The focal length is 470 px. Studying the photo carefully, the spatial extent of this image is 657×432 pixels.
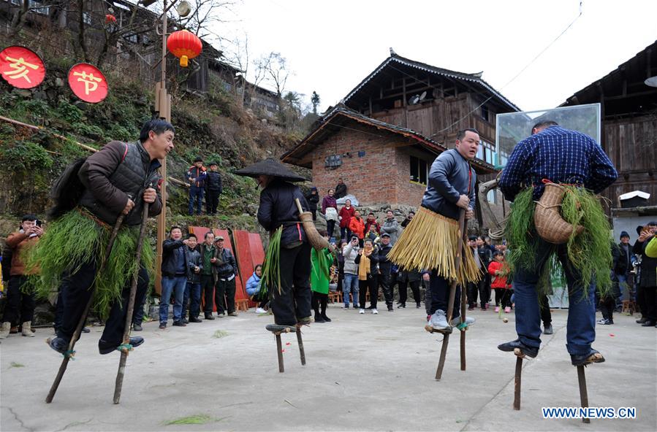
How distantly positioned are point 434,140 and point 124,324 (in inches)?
946

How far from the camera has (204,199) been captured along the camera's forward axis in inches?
645

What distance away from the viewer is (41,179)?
1069cm

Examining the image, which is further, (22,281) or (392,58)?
(392,58)

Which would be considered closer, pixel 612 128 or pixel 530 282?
pixel 530 282

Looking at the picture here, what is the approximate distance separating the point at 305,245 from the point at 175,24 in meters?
18.6

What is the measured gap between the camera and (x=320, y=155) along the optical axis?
2348 centimetres

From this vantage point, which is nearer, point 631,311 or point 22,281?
point 22,281

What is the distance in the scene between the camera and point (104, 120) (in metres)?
18.0

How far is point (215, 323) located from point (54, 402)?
19.1 ft

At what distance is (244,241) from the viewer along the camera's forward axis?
508 inches

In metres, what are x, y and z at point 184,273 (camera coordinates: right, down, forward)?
(-2.74, 1.09, 8.92)

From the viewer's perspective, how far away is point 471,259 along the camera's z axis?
4.36 meters

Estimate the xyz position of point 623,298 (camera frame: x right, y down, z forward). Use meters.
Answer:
(7.05, 1.98, 11.17)

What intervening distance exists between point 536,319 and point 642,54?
20.8 m

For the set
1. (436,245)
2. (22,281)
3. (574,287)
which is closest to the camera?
(574,287)

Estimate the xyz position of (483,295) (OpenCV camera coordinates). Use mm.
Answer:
(3833, 1962, 11578)

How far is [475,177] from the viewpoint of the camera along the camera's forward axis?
4434 millimetres

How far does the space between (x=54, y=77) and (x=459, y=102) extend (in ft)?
61.5

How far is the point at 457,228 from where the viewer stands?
4.19 metres

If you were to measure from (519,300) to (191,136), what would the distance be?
73.8 feet

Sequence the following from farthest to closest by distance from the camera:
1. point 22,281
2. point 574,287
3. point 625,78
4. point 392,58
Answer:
point 392,58 → point 625,78 → point 22,281 → point 574,287

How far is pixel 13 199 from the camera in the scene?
1010cm
